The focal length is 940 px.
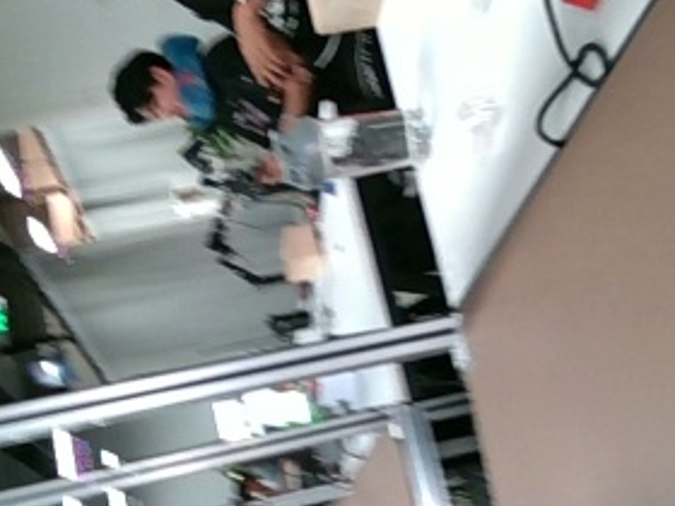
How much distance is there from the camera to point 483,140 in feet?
3.365

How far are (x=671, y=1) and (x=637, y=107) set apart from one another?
0.087m

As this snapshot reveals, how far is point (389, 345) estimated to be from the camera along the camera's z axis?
4.037 feet

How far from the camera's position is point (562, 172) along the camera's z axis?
82.0 centimetres

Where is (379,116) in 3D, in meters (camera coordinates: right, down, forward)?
(0.057, -0.177, 1.260)

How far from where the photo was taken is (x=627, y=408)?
30.02 inches

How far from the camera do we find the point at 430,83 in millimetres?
1197

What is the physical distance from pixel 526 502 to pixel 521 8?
56.8cm

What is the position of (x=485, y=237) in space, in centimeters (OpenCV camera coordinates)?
(17.1, -1.6, 107.5)

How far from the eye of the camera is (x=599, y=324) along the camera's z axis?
2.621 feet

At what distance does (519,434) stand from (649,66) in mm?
549

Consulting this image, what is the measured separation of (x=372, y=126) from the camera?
4.111ft

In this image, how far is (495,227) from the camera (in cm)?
103.9

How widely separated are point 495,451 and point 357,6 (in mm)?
659

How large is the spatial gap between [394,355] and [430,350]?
50 mm

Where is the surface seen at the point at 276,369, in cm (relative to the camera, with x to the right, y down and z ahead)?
(-7.9, 15.4, 121.6)

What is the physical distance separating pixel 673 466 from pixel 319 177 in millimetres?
679

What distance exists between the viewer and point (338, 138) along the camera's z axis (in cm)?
123.3
